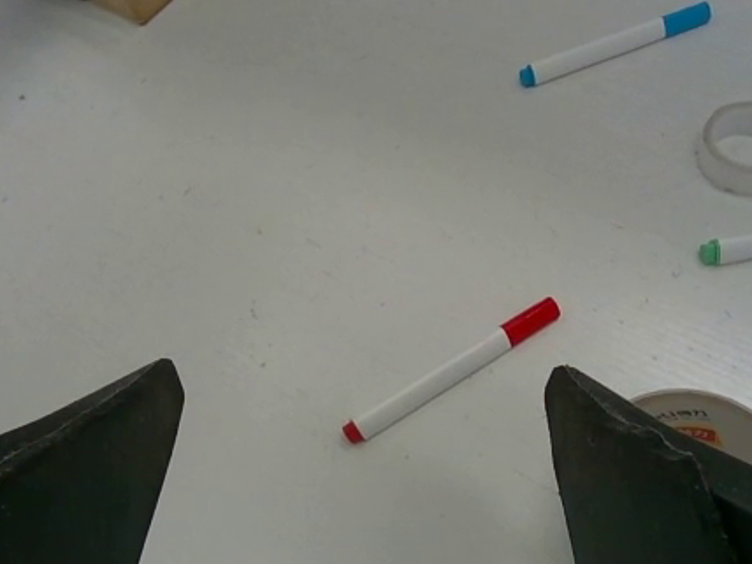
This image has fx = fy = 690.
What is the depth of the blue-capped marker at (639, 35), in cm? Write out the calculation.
Physical size ≈ 12.4 cm
Edge pixels: (520, 79), (710, 10)
Size in the image = √((710 − 520)² + (79 − 10)²) = 202 px
Distance from the camera = focal length × physical size ÷ size in the image = 690 × 12.4 ÷ 202 = 42.4 cm
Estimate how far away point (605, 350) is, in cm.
33.7
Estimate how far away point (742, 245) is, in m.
0.338
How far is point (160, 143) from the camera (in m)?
0.477
